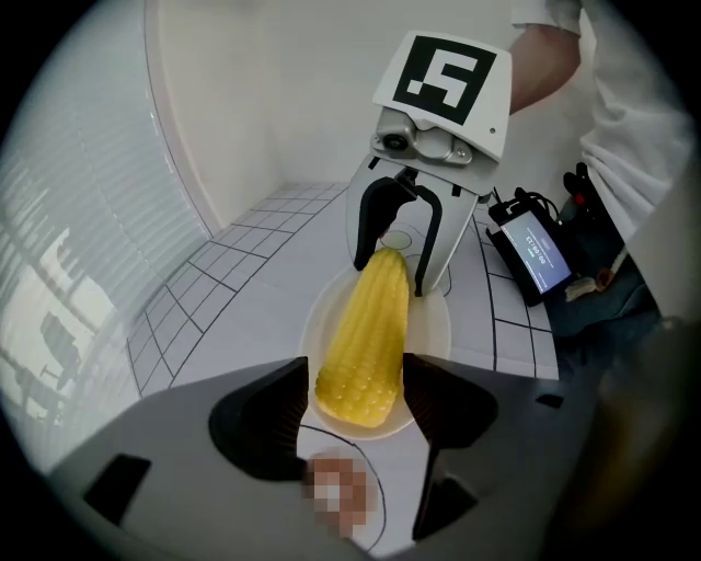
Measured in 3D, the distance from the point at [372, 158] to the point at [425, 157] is 4.9 centimeters.
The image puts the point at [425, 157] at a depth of 8.8 centimeters.
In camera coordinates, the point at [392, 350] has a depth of 7.7 centimeters.
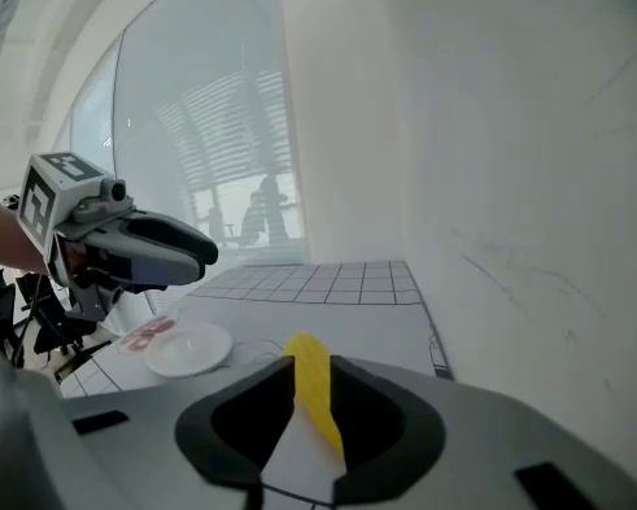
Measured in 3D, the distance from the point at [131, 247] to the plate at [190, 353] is 24.3 centimeters.
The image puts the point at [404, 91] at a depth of 32.0 centimeters.
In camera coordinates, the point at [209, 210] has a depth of 64.7 centimeters.
